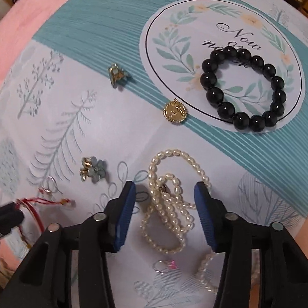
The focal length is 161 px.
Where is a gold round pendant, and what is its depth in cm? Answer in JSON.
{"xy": [174, 112], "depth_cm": 12.9}
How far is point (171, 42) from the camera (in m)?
0.14
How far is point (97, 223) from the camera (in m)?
0.07
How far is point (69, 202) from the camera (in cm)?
13.1
